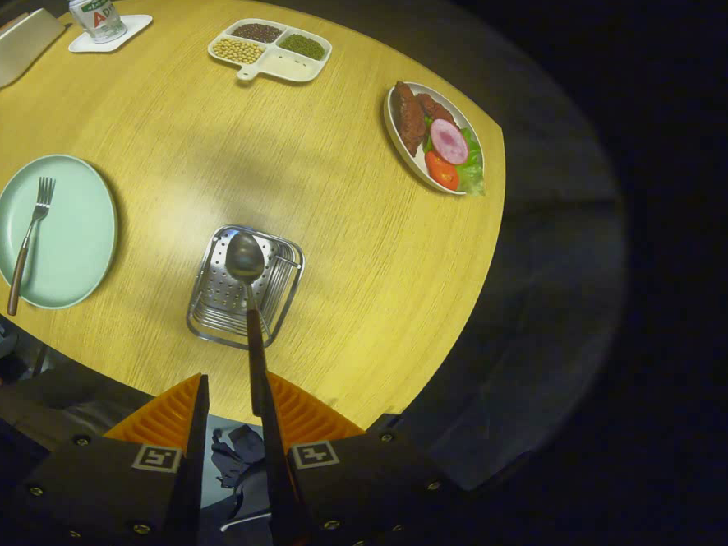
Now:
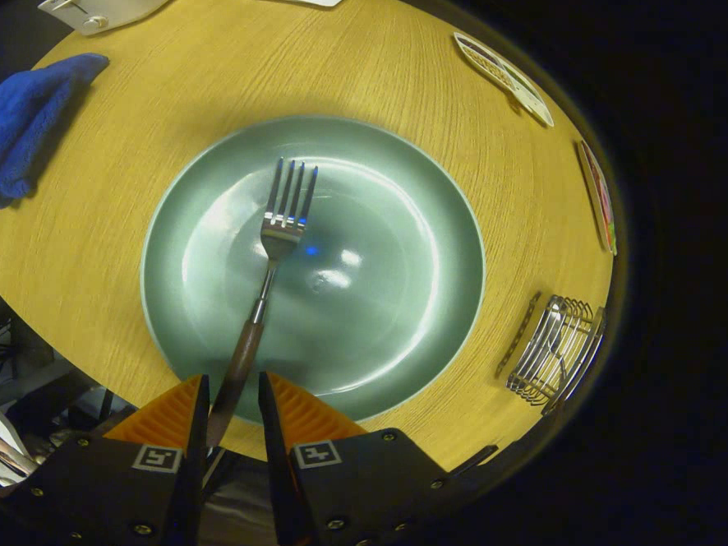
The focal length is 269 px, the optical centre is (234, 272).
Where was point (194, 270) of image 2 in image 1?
[12, 232]
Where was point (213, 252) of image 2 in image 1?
[17, 223]
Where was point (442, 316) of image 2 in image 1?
[106, 240]
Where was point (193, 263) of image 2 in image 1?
[11, 229]
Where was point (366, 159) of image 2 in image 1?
[68, 168]
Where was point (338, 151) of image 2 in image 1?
[57, 168]
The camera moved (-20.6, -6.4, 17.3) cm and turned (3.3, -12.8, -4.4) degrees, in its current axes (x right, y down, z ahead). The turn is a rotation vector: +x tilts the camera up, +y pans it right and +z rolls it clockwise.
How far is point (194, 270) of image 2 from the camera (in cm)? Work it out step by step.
In image 1: (12, 232)
Lens distortion: too large to triangulate
Depth by eye: about 16.4 cm
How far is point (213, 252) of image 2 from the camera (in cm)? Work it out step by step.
In image 1: (17, 223)
Lens distortion: too large to triangulate
Depth by eye: about 16.2 cm
